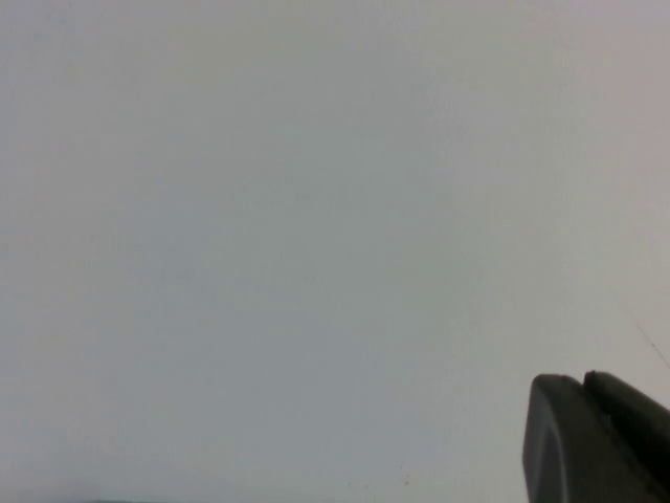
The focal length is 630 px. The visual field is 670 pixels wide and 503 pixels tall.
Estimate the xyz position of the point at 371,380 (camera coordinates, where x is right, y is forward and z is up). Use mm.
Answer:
(33, 621, -120)

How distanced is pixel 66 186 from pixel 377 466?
0.401 m

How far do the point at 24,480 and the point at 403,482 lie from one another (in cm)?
37.1

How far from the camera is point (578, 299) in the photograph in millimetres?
609

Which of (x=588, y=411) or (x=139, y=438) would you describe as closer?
(x=588, y=411)

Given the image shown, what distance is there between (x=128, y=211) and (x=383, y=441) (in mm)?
333

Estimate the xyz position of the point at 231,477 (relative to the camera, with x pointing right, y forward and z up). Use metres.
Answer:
(-0.104, 0.633, -0.217)

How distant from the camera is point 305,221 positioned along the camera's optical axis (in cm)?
57.7

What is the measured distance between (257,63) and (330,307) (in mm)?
228

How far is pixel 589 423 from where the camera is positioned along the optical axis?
93 mm

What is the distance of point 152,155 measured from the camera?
1.846 feet

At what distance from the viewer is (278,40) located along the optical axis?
544mm

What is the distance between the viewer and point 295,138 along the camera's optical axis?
564 mm

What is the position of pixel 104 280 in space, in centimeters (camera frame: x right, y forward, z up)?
(-21.1, 58.1, -2.0)

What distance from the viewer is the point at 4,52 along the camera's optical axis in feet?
1.755

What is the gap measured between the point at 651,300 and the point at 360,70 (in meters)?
0.352

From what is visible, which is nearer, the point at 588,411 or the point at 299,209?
the point at 588,411

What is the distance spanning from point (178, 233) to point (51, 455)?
0.810 feet

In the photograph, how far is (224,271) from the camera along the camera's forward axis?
0.585 m

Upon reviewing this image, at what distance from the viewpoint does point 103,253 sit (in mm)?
576
